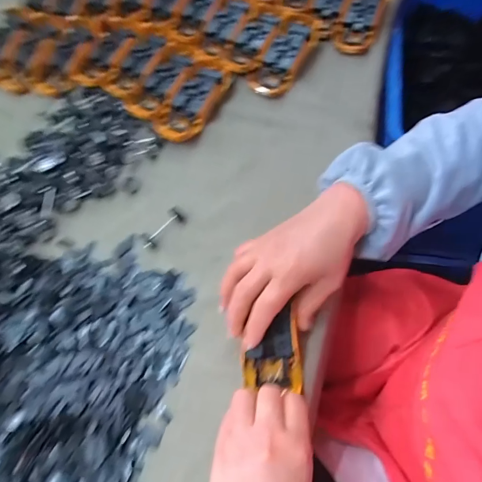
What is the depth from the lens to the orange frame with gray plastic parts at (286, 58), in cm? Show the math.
Opposite edges: (309, 22), (260, 95)
True size across the line of sight ≈ 12.8 cm
Apparent size = √((309 - 260)² + (95 - 22)²) = 88 px
Focal length ≈ 360 px
Depth = focal length × true size / apparent size = 360 × 12.8 / 88 = 52.4 cm
